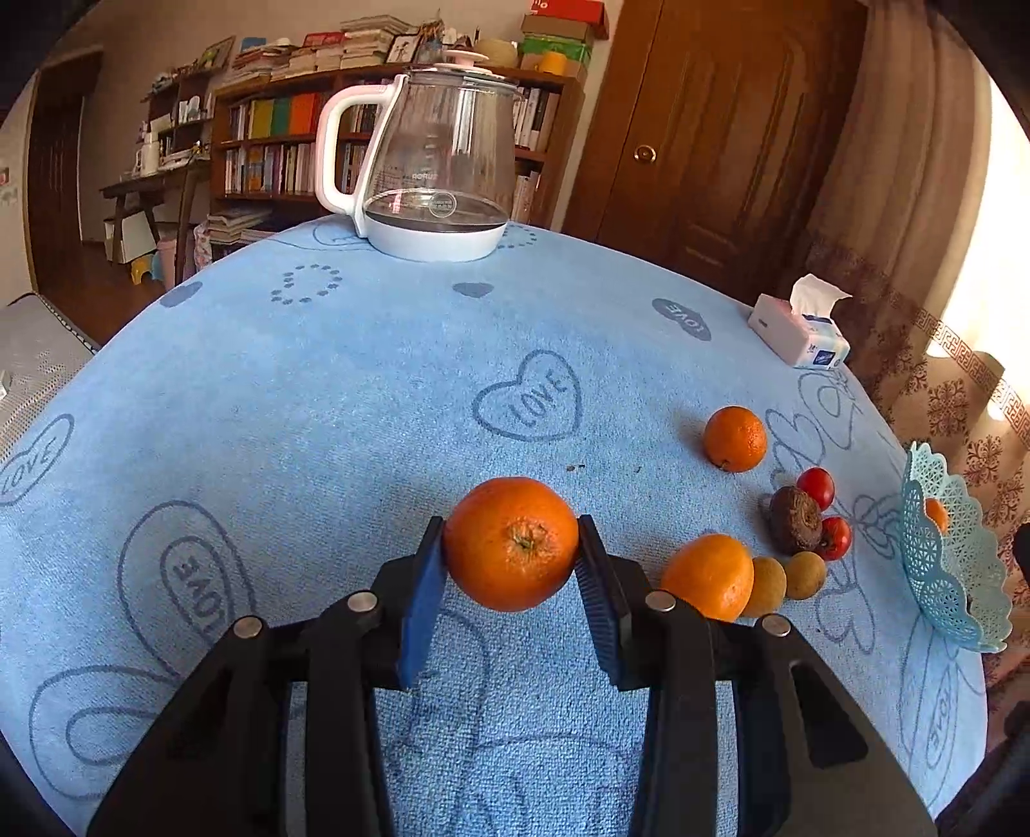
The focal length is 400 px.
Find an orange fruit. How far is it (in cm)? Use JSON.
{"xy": [513, 536], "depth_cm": 9.8}
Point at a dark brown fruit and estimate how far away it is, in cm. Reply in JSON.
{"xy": [795, 521], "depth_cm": 16.6}
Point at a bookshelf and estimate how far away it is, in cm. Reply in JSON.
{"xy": [548, 161], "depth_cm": 97.0}
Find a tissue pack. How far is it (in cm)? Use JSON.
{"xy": [799, 329], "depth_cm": 34.5}
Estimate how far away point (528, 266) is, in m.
0.36
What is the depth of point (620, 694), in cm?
11.3
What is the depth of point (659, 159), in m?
1.03
